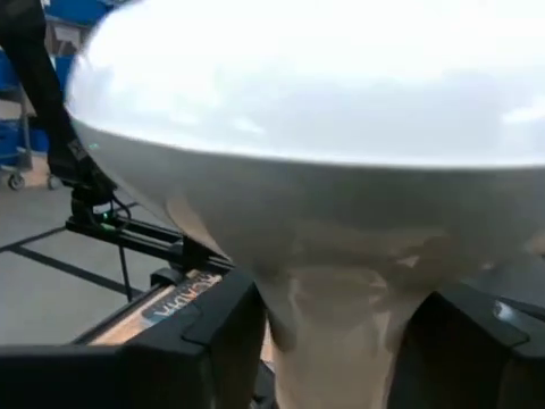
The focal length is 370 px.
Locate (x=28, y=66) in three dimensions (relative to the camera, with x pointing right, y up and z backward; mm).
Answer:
(-381, 217, -603)

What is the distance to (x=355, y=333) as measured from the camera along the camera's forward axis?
0.234 ft

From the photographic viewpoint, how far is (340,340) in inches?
2.86

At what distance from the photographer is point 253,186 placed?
0.049 m

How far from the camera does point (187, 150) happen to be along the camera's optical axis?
0.050 m

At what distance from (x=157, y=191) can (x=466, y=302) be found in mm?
63

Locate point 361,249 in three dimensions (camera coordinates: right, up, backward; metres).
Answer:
(0.013, -0.007, -0.053)

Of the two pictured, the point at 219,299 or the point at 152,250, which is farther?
the point at 152,250

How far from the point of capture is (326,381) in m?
0.080

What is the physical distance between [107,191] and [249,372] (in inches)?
27.04

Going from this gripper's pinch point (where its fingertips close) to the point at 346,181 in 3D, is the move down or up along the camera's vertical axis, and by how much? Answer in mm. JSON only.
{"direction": "up", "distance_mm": 22}

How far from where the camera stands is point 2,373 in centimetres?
3.6

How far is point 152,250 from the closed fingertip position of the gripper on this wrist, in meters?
0.585

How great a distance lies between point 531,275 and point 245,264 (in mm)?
206

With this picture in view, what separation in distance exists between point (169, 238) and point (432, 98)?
0.665m

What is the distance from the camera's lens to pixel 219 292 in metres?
0.079

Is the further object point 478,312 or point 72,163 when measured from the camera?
point 72,163

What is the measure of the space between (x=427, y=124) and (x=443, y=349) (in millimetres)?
55

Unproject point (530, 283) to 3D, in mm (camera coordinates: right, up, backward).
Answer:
(143, -44, -192)

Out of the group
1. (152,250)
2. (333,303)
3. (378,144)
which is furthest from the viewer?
(152,250)

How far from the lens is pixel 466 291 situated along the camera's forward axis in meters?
0.078

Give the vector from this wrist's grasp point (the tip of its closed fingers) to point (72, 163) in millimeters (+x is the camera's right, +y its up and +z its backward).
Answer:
(-361, 90, -546)

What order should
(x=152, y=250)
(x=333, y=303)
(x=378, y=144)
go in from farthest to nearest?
(x=152, y=250), (x=333, y=303), (x=378, y=144)

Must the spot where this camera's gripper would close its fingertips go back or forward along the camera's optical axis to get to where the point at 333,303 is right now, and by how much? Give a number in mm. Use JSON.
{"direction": "back", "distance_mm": 42}

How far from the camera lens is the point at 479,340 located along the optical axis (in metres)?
0.063

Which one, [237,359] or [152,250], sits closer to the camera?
[237,359]
